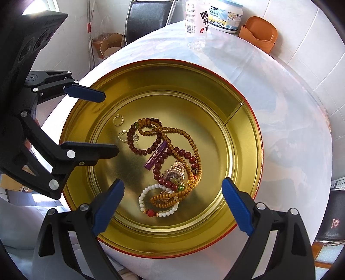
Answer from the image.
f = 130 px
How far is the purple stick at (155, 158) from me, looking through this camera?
7.9 in.
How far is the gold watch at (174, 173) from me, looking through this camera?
7.2 in.
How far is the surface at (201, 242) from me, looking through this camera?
4.7 in.
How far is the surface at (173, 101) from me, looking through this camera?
9.7 in.
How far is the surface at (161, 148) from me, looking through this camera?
8.1 in.
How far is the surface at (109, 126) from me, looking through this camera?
8.9 in.
